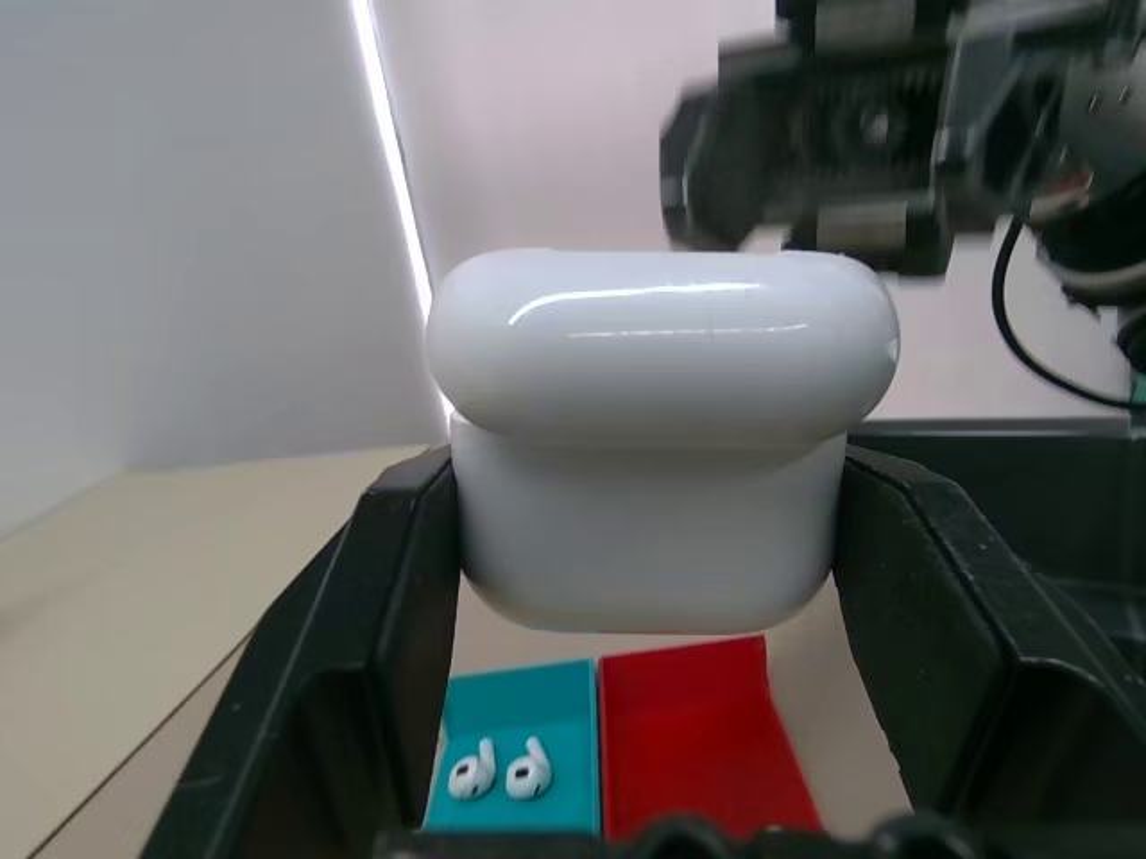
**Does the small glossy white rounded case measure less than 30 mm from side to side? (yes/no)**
no

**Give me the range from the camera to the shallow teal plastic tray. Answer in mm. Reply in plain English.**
Around 308 mm.

